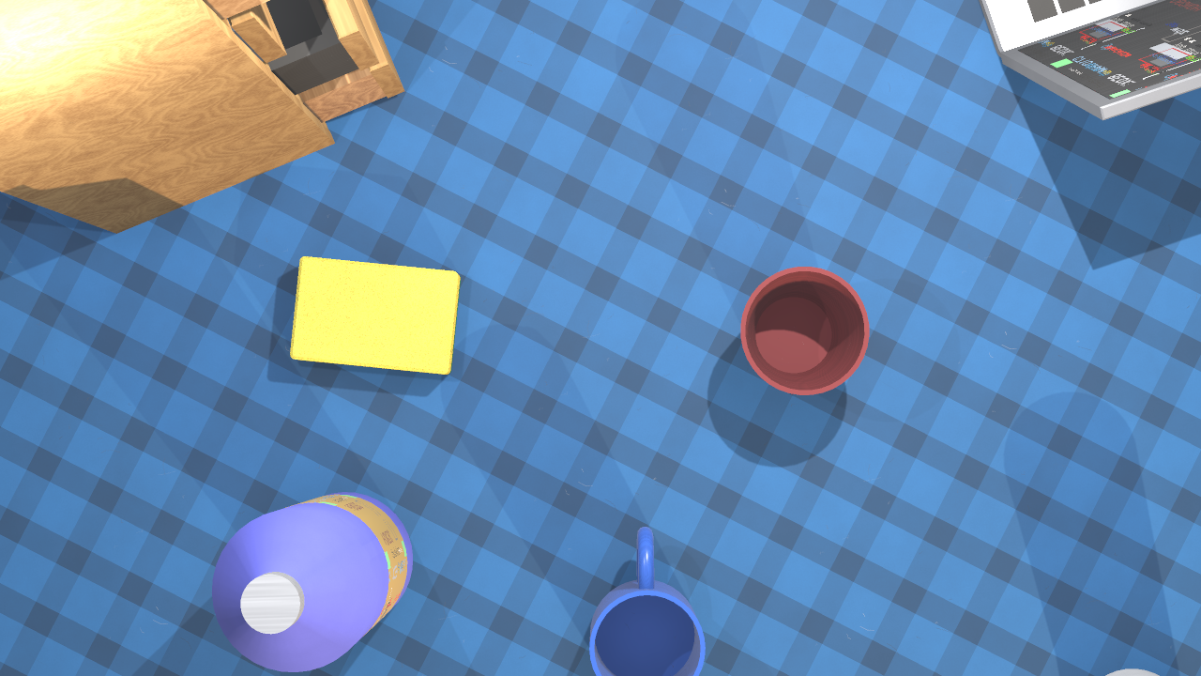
Prompt: Does the bottle at (x=311, y=579) lie farther from the camera than the mug at (x=646, y=626)? (yes/no)
Response: No.

Prompt: Depth to the cup at (x=804, y=330), please.
Response: About 1.37 m.

Prompt: Looking at this photo, what's the depth of the sponge at (x=375, y=315)?
Response: About 1.34 m.

Prompt: how far away is pixel (x=1137, y=113) from the camera in this shot
Response: About 1.37 m.

Prompt: how far the sponge at (x=375, y=315) from pixel (x=775, y=286)
Response: About 0.26 m.

Prompt: how far away is pixel (x=321, y=328) from the camera in this shot
Response: About 1.34 m.

